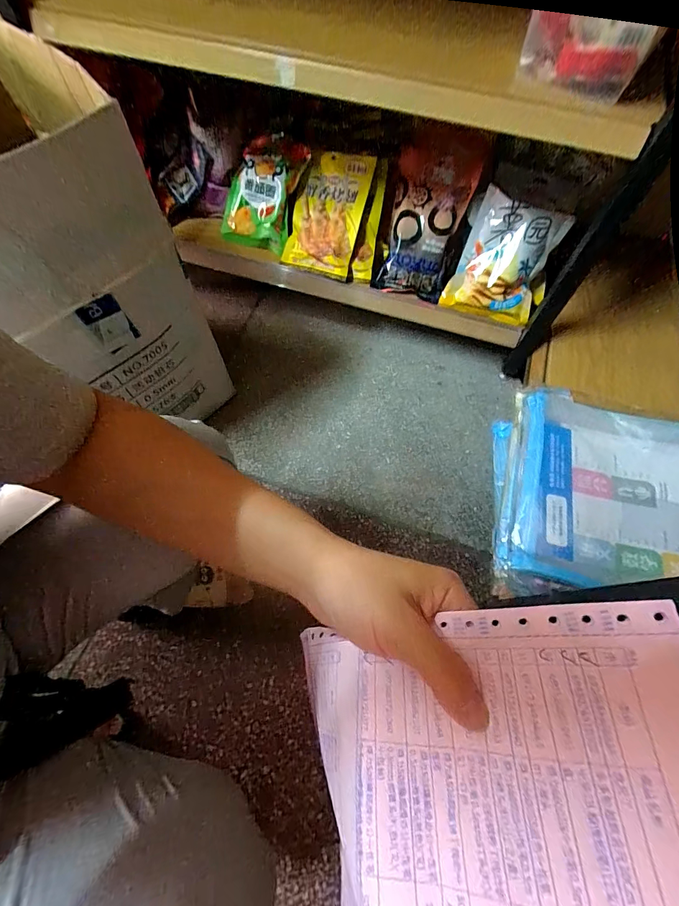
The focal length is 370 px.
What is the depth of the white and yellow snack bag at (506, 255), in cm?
69.7
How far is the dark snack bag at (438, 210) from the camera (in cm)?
73.1
